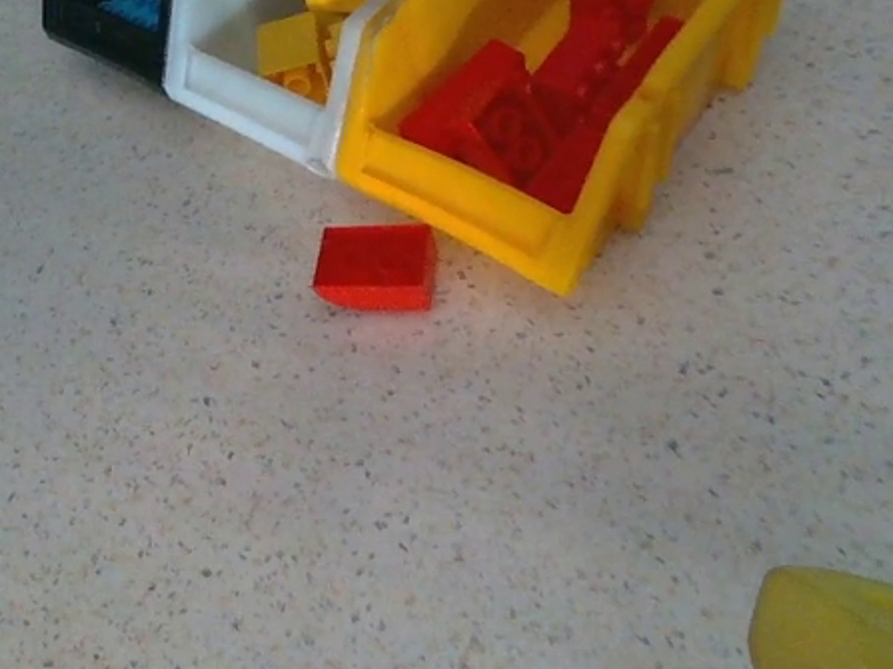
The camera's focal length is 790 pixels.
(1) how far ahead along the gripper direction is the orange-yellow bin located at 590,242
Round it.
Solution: 20 centimetres
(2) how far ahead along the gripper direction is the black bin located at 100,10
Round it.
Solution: 40 centimetres
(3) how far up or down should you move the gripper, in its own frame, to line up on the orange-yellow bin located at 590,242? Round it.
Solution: Down 3 centimetres
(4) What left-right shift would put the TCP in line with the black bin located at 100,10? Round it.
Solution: Left 14 centimetres
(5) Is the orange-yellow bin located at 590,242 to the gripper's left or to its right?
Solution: Right
